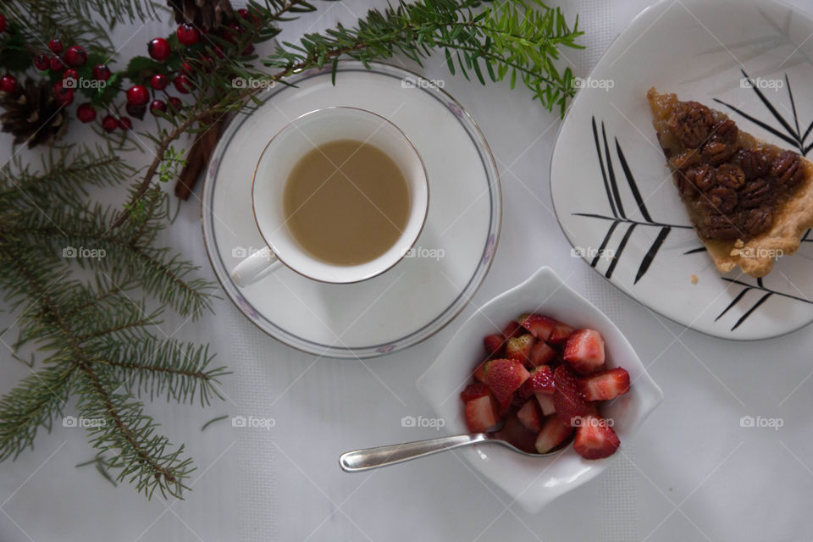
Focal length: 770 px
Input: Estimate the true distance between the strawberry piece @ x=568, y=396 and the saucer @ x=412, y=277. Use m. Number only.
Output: 0.099
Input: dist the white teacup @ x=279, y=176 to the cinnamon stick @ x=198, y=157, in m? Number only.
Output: 0.060
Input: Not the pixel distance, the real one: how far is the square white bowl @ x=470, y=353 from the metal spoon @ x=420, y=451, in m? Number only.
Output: 0.056
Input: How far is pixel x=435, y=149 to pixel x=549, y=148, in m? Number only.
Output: 0.068
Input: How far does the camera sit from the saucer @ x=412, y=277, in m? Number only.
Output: 0.405
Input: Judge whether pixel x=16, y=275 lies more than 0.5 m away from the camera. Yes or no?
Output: no
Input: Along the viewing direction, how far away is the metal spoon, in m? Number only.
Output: 0.392
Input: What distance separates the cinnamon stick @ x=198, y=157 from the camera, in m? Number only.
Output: 0.417
